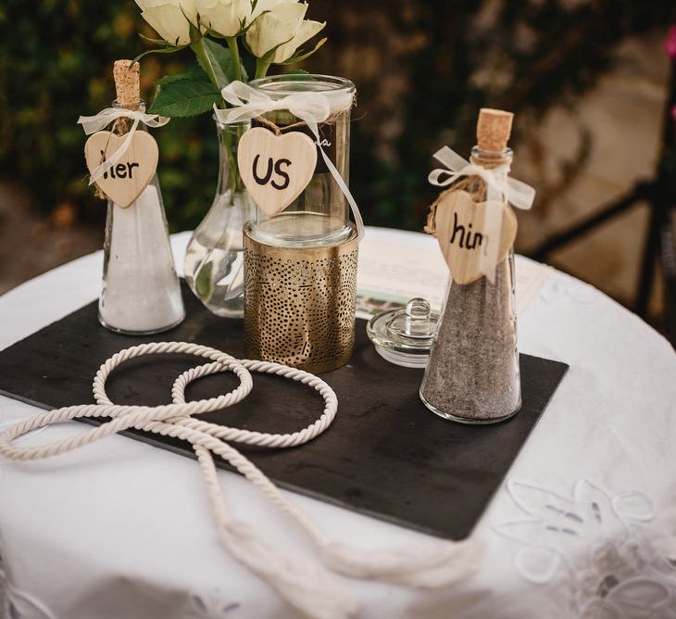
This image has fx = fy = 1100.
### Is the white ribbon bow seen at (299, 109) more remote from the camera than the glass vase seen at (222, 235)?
nope

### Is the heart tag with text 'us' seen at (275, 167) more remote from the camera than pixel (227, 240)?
nope

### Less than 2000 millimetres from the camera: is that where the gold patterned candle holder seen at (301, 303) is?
yep

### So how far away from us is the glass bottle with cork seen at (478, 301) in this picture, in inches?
26 inches

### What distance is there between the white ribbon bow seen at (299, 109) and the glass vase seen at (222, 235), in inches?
6 inches

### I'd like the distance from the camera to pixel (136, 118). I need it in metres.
0.72 metres

